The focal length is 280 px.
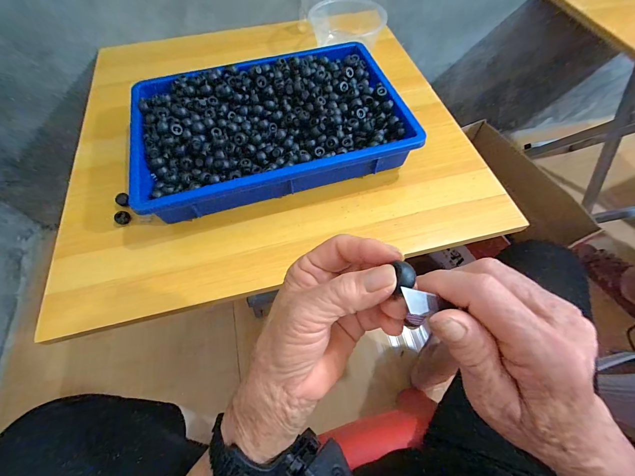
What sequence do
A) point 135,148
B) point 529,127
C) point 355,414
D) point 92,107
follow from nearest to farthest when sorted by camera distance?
point 135,148 < point 92,107 < point 355,414 < point 529,127

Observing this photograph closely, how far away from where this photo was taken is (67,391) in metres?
0.755

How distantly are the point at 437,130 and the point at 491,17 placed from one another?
0.550 metres

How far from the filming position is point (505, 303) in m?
0.137

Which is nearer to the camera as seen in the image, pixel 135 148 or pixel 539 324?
pixel 539 324

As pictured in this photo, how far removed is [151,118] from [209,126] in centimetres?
8.2

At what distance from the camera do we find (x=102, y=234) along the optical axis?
0.366 meters

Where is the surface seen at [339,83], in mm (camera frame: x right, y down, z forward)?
(33, -233, 427)

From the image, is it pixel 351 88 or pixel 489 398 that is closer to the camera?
pixel 489 398

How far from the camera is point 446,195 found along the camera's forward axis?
393 mm

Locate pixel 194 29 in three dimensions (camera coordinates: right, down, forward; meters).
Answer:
(-0.252, -0.428, 0.582)

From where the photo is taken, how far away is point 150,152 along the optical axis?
365 mm

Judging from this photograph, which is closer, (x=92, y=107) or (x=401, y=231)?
(x=401, y=231)

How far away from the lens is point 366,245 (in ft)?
0.549

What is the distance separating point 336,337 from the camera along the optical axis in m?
0.197

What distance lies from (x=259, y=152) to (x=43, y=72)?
2.038 ft

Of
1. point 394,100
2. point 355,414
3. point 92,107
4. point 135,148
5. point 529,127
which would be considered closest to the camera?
point 135,148

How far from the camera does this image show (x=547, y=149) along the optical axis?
100.6cm

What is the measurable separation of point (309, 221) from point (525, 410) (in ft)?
0.927

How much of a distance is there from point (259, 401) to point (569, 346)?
0.543 ft

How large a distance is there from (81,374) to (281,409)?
0.874 meters

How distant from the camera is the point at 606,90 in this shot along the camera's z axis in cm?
103.2

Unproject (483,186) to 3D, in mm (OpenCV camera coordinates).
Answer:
(233, -73, 400)
